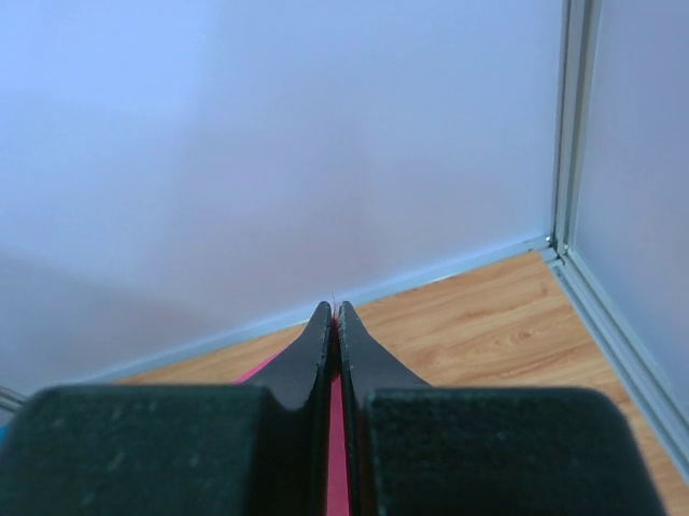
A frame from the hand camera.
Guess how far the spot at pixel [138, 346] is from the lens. 849 mm or so.
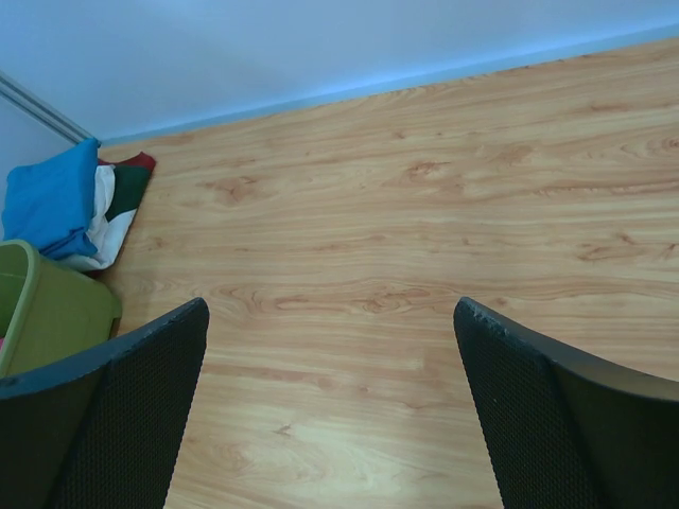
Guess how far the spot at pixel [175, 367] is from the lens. 118 mm or so.
